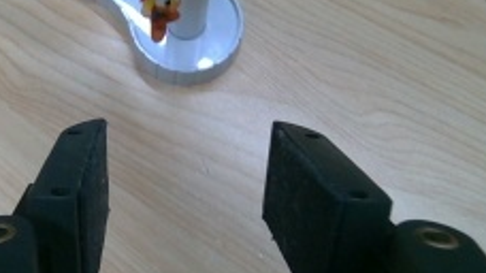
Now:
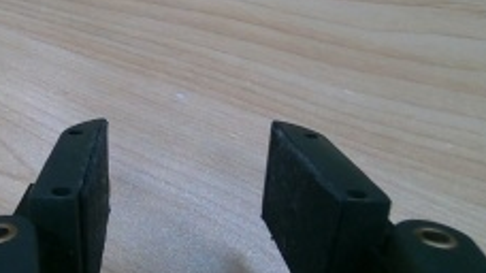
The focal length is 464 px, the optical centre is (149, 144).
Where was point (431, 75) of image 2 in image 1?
hidden
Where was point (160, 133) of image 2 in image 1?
out of view
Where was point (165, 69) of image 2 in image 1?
[205, 229]
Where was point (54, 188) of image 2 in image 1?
on the gripper
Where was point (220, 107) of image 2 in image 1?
[238, 271]
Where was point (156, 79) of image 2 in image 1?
[197, 238]
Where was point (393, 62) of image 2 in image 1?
hidden
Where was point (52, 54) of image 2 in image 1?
[125, 199]
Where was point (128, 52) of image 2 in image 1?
[181, 207]
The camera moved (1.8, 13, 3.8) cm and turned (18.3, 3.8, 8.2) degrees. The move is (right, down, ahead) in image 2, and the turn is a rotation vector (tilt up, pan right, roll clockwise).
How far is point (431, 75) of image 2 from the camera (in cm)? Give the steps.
Same point in image 1: hidden, so can't triangulate
Depth by eye ≈ 15.7 cm
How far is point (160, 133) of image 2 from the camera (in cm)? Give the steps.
Same point in image 1: out of view, so can't triangulate
Depth by eye ≈ 14.4 cm
